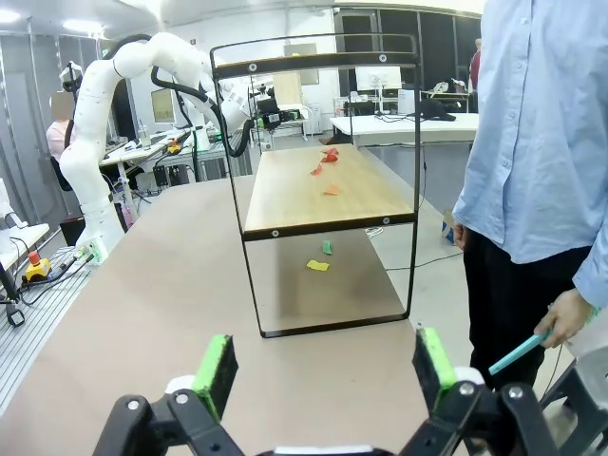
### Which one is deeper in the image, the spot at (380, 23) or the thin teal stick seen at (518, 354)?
The spot at (380, 23).

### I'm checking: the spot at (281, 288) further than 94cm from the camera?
No.

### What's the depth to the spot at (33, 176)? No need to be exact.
About 322cm.

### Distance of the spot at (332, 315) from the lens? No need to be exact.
About 48cm.

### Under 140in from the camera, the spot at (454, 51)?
No.

